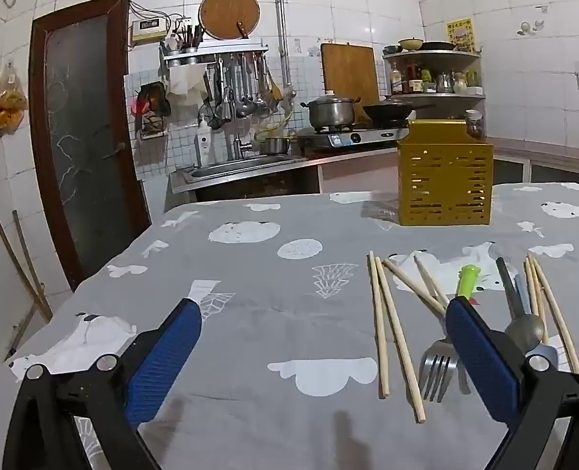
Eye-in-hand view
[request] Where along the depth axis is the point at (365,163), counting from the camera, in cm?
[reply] 140.9
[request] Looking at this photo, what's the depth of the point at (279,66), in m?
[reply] 1.595
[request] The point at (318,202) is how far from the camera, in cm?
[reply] 60.0
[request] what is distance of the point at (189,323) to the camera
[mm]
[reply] 100
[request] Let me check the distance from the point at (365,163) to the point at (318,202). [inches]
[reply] 36.0
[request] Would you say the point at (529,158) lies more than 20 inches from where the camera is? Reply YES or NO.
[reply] YES.
